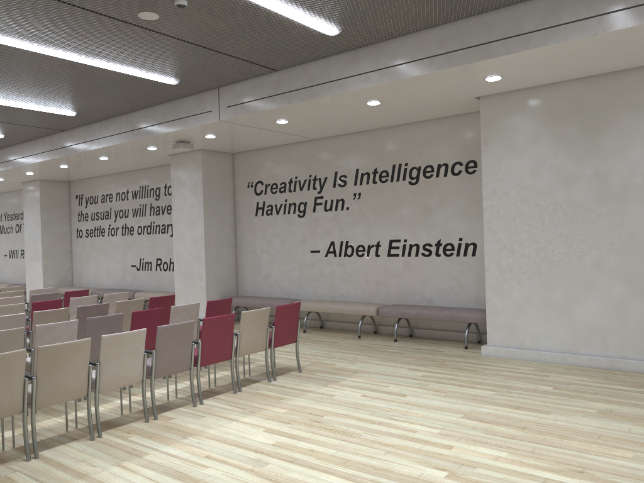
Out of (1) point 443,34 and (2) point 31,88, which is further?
(2) point 31,88

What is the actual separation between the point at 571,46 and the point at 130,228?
1136cm

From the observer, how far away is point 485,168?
7.53 m

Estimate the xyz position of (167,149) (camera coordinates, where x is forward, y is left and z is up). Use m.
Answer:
(11.00, 3.04, 1.81)

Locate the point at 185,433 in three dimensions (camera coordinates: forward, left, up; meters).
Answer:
(4.89, 1.20, -1.67)

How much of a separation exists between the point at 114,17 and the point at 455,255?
5758mm

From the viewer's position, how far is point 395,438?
459 centimetres

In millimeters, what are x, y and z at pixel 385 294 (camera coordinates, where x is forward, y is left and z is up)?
(9545, -1082, -901)

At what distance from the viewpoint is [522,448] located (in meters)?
4.30

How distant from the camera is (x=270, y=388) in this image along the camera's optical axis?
246 inches

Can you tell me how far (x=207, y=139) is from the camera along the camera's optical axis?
10.0 m

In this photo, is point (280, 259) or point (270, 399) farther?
point (280, 259)

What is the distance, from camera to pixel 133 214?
45.9 feet

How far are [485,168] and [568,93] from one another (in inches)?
53.1

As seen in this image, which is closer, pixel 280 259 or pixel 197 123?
pixel 197 123

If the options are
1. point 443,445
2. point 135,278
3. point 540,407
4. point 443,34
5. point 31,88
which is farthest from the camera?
point 135,278

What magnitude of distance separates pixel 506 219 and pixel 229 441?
464cm

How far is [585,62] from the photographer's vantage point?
241 inches

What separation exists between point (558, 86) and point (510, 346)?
3373 millimetres

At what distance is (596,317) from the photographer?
6735 mm

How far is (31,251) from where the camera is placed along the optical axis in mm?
15584

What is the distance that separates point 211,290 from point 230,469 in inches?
288

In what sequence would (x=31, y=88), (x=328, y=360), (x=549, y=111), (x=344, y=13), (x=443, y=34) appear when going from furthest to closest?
(x=31, y=88) > (x=328, y=360) > (x=549, y=111) > (x=443, y=34) > (x=344, y=13)
